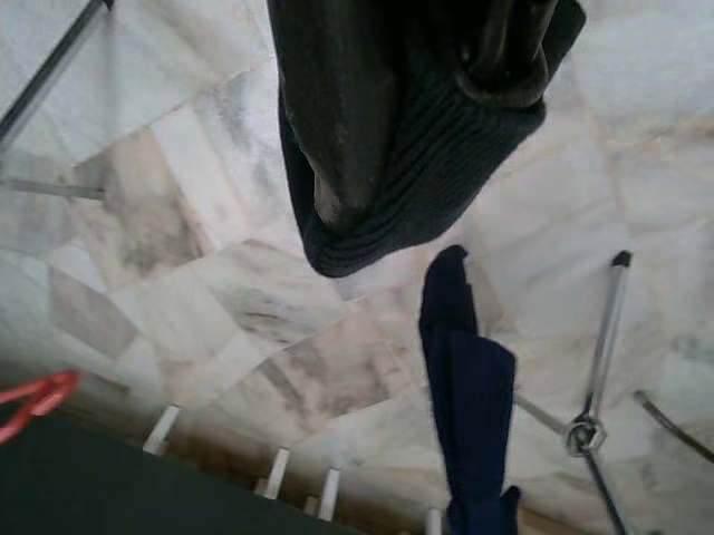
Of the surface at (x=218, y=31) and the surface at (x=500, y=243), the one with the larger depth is the surface at (x=500, y=243).
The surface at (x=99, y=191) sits 100.5cm from the camera.
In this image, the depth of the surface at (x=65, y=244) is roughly 111.7cm.
